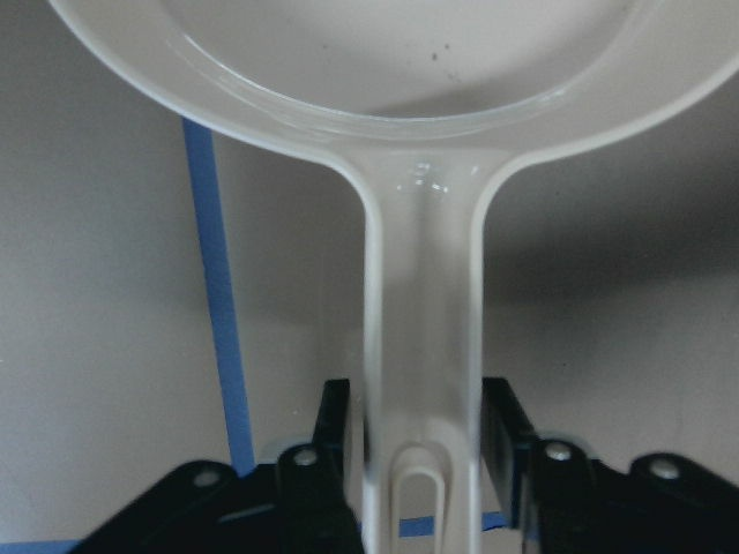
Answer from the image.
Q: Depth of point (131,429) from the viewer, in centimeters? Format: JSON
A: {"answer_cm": 22.0}
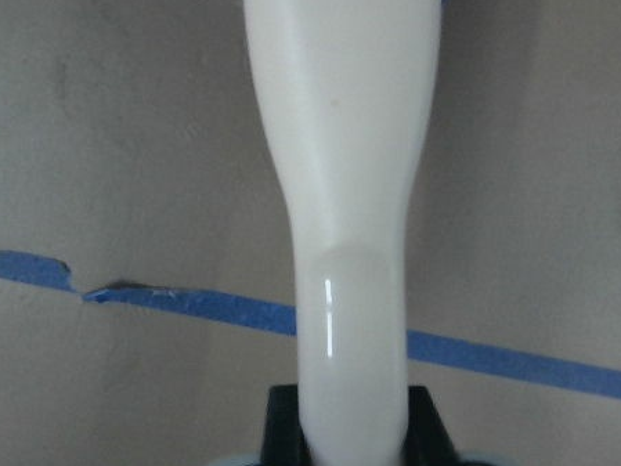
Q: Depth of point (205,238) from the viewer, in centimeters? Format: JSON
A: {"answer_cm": 19.0}
